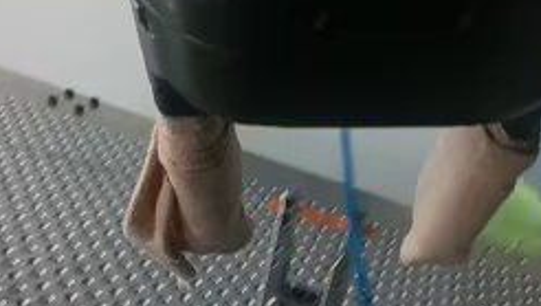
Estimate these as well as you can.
The camera sees pixel [535, 245] at a depth of 0.636m.
Of the pair pixel [524, 276] and pixel [102, 38], the one farther out is pixel [102, 38].
In camera coordinates, pixel [201, 260] has a depth of 0.491m.
Pixel [491, 298] appears at a camera distance of 0.530m.
The camera sees pixel [7, 34] at a depth of 1.252m.
